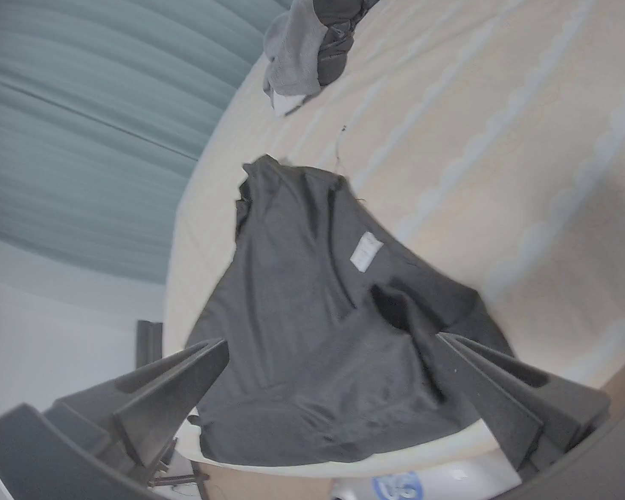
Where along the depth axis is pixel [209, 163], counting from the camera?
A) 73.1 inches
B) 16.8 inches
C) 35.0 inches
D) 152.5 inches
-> C)
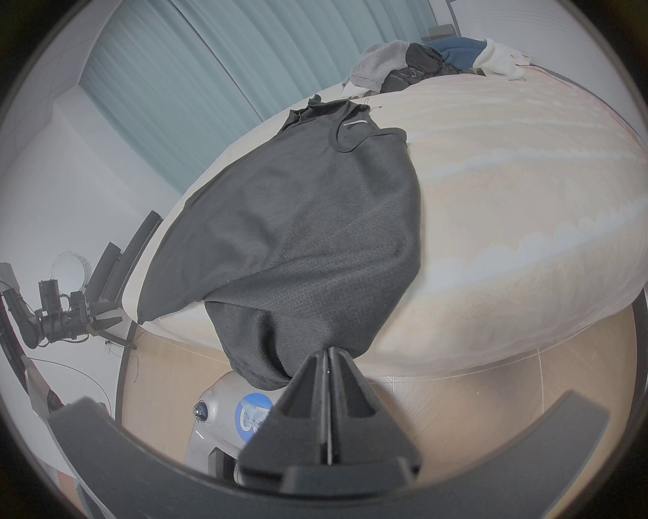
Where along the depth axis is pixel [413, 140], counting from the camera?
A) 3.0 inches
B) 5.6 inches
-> B)
